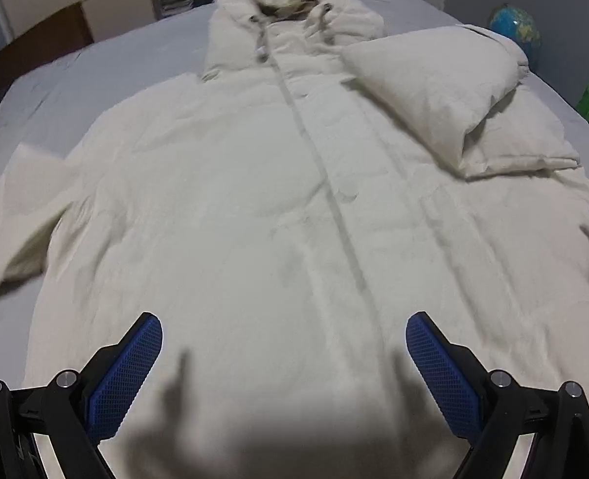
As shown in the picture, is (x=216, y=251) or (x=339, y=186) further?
(x=339, y=186)

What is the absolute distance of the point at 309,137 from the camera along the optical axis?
25.5 centimetres

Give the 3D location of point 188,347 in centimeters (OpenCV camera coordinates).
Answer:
(-5.5, 5.7, 14.4)

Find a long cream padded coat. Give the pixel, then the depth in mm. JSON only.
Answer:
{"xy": [265, 205], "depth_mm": 211}

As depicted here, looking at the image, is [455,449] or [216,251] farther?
[216,251]

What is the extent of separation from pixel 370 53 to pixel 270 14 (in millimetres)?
244

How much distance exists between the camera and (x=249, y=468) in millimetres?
104

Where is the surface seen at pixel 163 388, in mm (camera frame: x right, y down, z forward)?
(-65, 76, 128)

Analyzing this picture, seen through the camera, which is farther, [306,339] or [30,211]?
[30,211]

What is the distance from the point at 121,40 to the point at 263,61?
2.268 ft

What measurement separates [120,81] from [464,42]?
56.2 cm

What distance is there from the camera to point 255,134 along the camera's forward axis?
262 mm

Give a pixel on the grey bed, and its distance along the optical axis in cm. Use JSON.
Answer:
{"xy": [56, 107], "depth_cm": 45.1}

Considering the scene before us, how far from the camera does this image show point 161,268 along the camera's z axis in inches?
7.10

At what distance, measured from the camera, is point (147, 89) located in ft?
1.068

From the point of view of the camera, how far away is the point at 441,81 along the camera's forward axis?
21.1cm

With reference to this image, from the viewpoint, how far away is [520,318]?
13.6 centimetres

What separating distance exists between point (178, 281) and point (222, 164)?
112mm

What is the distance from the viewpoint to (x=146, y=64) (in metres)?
0.473
